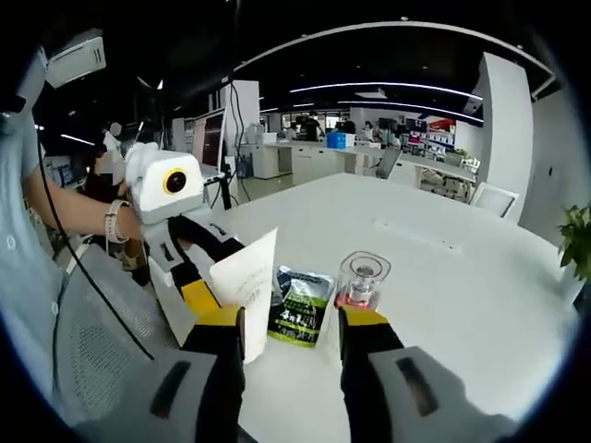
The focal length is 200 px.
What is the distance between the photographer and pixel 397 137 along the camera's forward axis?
4.45 m

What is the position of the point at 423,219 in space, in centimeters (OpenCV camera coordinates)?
(46.7, -0.8, 58.5)

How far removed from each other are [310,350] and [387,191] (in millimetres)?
832

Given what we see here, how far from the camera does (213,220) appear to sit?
204 millimetres

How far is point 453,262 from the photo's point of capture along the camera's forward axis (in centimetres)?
35.9

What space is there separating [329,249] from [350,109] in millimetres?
5926

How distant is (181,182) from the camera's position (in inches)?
6.50

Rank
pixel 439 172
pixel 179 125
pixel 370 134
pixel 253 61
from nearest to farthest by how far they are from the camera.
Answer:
pixel 439 172 < pixel 253 61 < pixel 179 125 < pixel 370 134

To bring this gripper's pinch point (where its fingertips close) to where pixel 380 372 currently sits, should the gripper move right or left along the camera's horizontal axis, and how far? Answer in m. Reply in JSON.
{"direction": "right", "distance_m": 0.019}

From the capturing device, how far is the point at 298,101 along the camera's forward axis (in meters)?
5.02

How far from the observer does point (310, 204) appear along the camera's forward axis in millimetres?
718

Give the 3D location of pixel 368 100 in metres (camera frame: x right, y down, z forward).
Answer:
(2.288, -3.657, 4.715)

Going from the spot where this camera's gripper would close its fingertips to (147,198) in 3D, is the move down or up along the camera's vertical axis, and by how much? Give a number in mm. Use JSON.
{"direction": "up", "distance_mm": 76}

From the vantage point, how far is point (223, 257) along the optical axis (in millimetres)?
179

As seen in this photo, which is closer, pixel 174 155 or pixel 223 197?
pixel 174 155

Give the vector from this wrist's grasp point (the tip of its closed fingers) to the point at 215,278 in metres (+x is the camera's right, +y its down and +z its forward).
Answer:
(-0.061, -0.019, -0.013)

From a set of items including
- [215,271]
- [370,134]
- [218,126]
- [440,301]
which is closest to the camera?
[215,271]

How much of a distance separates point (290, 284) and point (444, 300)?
0.31 m

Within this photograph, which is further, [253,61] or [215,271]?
[253,61]

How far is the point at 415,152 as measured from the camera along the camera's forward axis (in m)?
3.98

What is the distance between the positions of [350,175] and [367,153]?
1600 millimetres

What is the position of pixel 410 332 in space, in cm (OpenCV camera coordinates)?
(18.5, 17.6, 22.8)

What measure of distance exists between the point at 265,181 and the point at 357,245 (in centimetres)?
353.9

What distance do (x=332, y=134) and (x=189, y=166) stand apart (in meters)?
2.92

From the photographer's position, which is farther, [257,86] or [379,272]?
[257,86]

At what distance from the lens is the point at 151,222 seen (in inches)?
6.25

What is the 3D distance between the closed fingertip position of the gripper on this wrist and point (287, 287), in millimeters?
226
